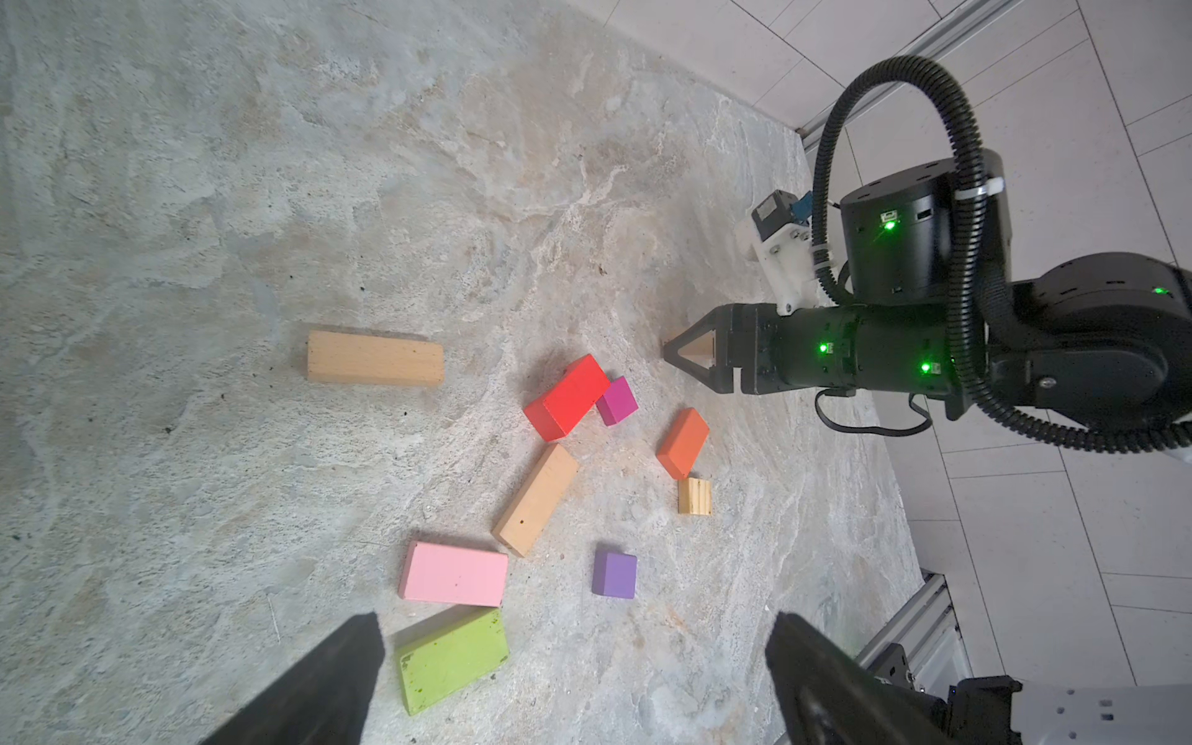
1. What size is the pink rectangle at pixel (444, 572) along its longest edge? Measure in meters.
Somewhere around 0.061 m.
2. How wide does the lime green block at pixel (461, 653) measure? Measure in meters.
0.034 m, roughly.
